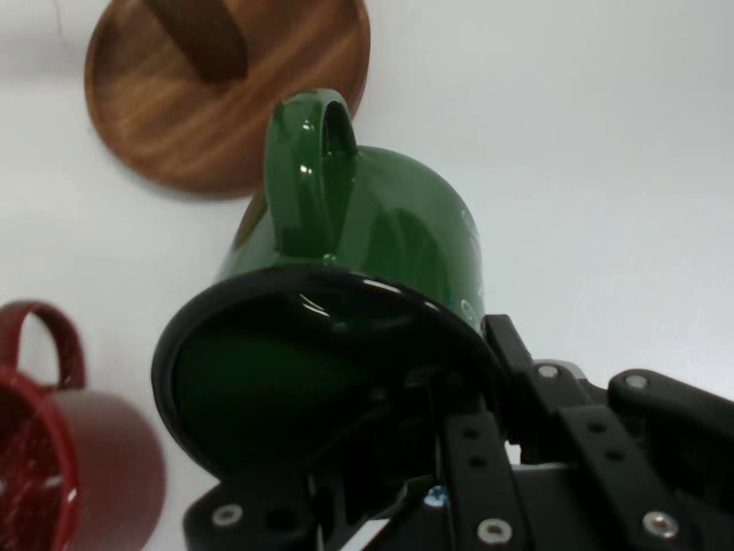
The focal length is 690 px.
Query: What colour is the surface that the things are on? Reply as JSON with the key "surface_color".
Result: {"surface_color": "white"}
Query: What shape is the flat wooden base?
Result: Round, like a disc
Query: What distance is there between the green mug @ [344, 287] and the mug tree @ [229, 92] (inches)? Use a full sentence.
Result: Measured in 3D, the distance from the green mug @ [344, 287] to the mug tree @ [229, 92] is 9.3 inches.
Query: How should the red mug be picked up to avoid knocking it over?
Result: Grip it gently by its handle or rim and lift it straight up.
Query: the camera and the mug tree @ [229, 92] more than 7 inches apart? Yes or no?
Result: yes
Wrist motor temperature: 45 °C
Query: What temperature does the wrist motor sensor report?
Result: The wrist motor temperature is 45 °C.
